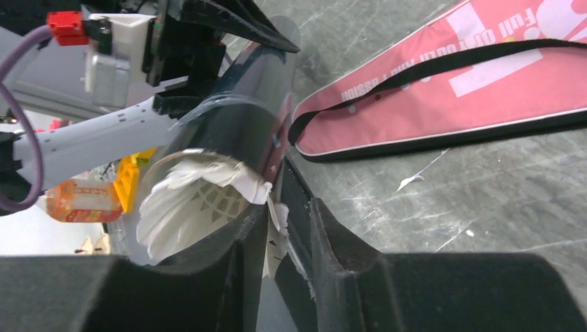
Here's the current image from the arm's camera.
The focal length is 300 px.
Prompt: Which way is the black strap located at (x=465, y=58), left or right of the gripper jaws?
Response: Right.

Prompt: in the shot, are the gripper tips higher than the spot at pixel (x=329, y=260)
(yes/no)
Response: Yes.

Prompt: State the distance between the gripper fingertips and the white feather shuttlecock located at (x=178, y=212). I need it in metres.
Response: 0.051 metres.

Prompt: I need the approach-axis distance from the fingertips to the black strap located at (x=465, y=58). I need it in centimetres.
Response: 22.5 centimetres.

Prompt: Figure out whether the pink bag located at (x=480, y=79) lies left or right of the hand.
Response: Right.

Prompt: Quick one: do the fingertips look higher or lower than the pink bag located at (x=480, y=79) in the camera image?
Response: Lower.

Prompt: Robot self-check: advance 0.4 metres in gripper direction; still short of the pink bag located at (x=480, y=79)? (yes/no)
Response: No.

